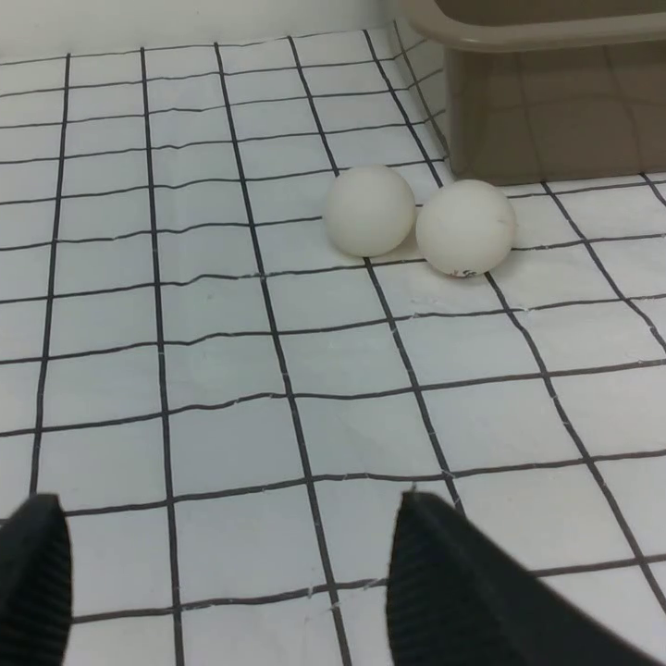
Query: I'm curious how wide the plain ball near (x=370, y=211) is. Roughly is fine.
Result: 40 mm
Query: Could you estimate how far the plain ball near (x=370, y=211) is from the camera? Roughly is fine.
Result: 361 mm
